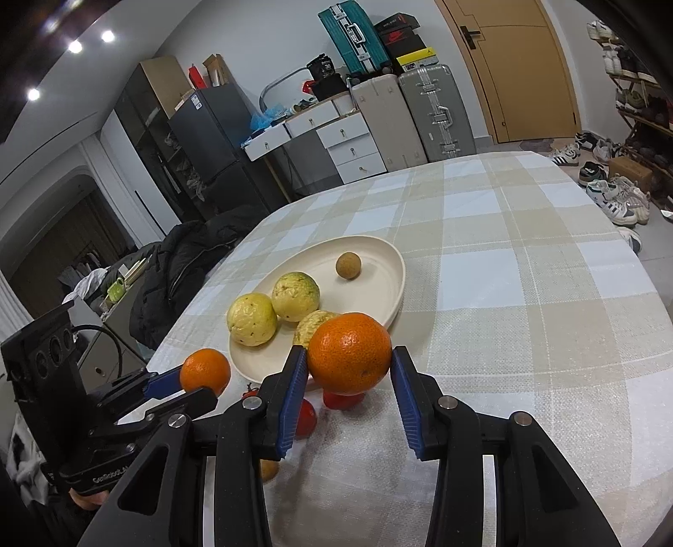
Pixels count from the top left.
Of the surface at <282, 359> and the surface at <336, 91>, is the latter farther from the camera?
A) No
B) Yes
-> B) Yes
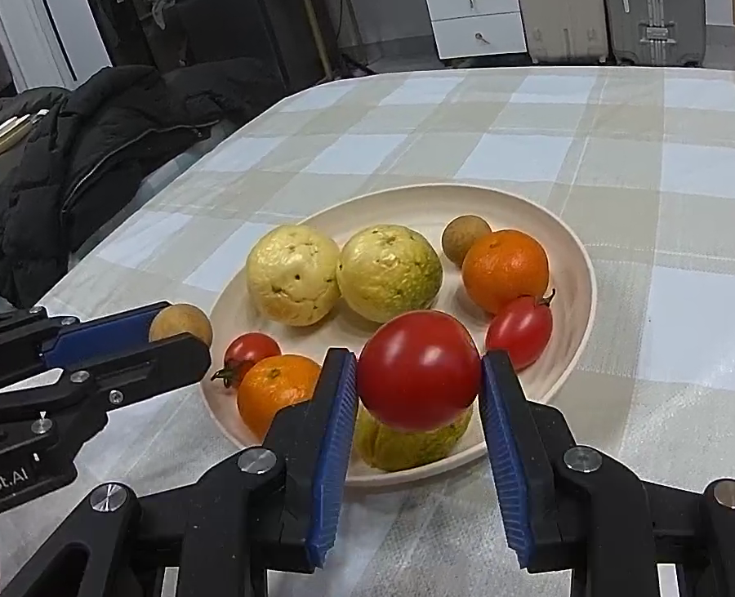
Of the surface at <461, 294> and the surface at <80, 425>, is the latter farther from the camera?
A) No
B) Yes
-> A) No
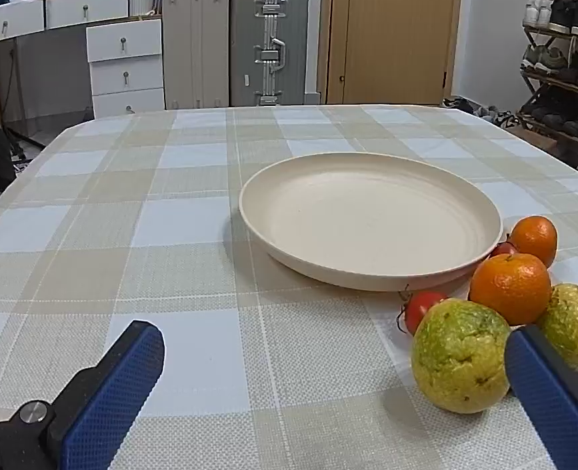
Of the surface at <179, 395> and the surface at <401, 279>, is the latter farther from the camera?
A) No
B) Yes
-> B) Yes
